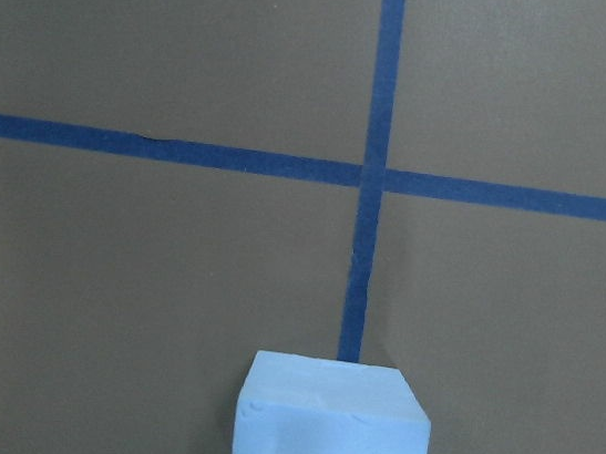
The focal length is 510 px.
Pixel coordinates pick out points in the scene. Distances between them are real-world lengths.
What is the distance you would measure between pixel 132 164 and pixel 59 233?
4.3 cm

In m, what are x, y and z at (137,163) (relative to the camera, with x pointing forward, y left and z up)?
(0.220, 0.071, 0.027)

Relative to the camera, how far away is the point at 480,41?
0.720ft

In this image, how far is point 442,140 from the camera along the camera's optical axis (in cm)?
21.9

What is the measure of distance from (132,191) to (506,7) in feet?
0.590

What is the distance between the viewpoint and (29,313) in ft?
0.721

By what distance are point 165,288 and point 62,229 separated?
5.1 centimetres

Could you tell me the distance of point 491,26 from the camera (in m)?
0.219

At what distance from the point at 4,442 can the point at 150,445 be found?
0.204 feet

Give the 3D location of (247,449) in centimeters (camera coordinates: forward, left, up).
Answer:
(15.8, 1.7, -6.9)

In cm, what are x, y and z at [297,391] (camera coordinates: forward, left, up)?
(17.1, 0.2, -5.5)

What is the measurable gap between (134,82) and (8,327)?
0.118 m

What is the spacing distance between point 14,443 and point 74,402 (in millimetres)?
31

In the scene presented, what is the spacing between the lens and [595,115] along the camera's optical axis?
219 mm

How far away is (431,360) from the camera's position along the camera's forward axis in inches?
8.67

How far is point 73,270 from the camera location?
0.220 m

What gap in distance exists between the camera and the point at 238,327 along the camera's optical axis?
8.66 inches

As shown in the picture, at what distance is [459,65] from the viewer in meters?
0.219
